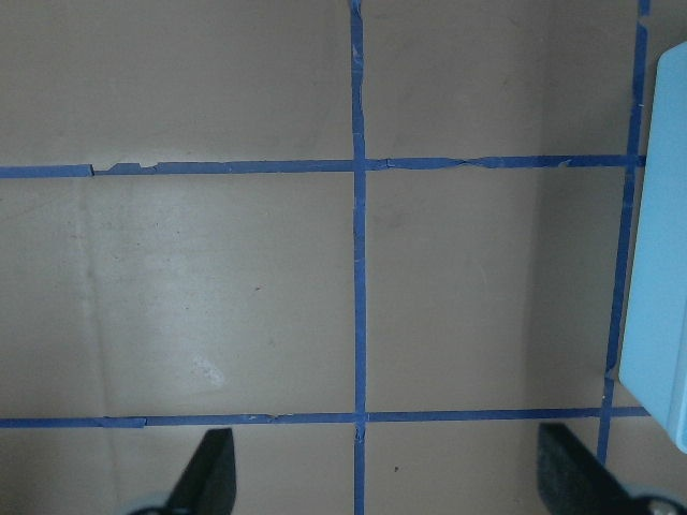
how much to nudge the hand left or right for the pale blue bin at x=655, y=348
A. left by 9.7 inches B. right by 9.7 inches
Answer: B
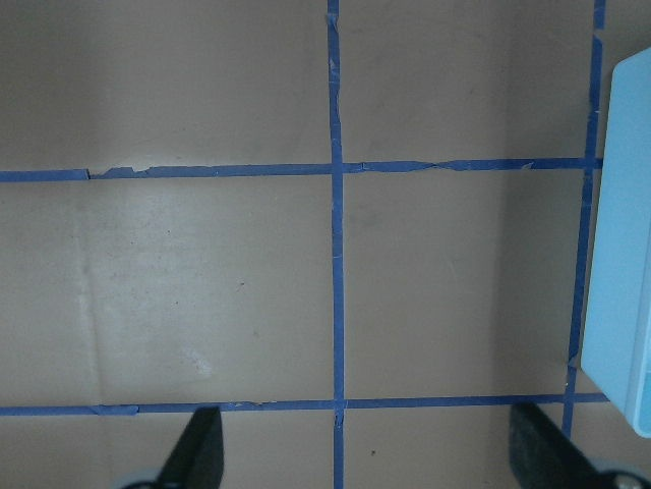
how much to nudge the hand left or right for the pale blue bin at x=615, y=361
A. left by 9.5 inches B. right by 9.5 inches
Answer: B
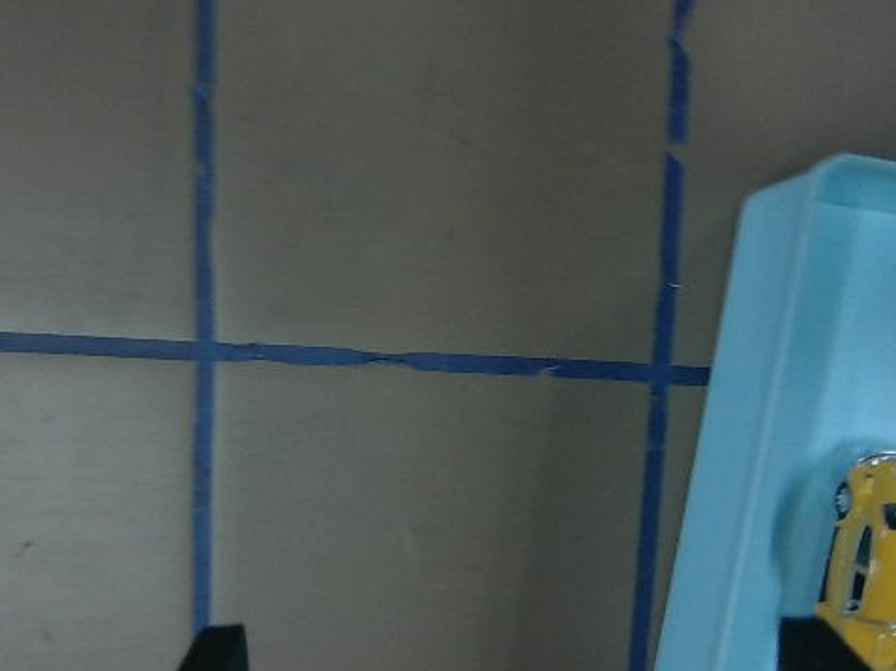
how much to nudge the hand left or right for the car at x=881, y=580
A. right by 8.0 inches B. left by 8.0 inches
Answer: A
